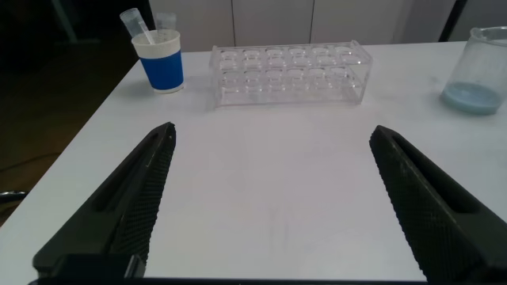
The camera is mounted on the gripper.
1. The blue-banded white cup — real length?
It measures roughly 10.5 cm.
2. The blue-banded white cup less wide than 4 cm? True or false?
False
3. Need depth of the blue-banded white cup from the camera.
Around 40.6 cm.
